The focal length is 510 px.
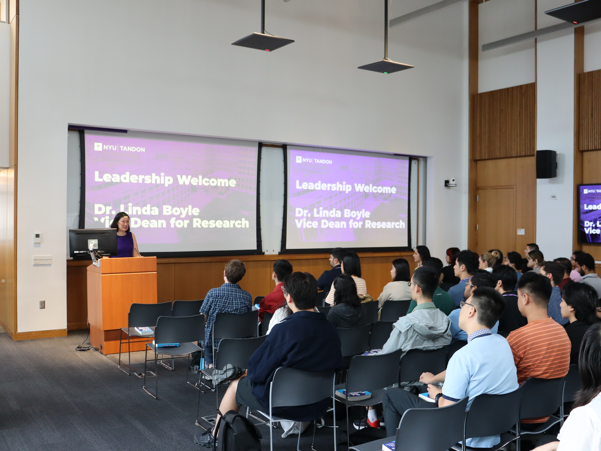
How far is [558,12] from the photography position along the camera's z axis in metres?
6.19

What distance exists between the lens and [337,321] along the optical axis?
4.22m

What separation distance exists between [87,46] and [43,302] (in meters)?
3.43

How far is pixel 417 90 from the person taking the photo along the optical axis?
33.0 ft

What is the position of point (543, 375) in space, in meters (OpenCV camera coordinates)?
(1.40, 0.87, 2.92)

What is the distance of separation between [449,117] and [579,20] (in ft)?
13.5

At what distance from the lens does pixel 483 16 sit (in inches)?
424

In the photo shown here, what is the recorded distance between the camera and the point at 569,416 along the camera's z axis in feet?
5.22

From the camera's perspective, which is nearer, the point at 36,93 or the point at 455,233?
the point at 36,93

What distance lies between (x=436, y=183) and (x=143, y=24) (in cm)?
616

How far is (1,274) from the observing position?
24.4 feet

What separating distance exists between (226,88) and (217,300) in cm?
438

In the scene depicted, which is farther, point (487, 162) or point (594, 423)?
point (487, 162)

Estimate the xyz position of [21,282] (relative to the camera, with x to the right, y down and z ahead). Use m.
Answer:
(-3.52, 0.71, 6.53)

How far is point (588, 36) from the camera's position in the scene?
919 centimetres

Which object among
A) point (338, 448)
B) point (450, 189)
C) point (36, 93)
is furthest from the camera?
point (450, 189)

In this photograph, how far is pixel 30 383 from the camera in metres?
4.82

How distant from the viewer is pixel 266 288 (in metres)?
8.59

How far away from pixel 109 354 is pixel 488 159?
8.24 metres

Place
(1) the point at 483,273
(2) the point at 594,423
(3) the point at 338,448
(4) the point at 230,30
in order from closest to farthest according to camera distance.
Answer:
1. (2) the point at 594,423
2. (3) the point at 338,448
3. (1) the point at 483,273
4. (4) the point at 230,30

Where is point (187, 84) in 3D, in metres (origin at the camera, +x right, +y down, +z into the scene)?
(-1.68, -2.10, 7.63)

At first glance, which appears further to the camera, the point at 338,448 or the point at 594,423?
the point at 338,448

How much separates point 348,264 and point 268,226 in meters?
3.25
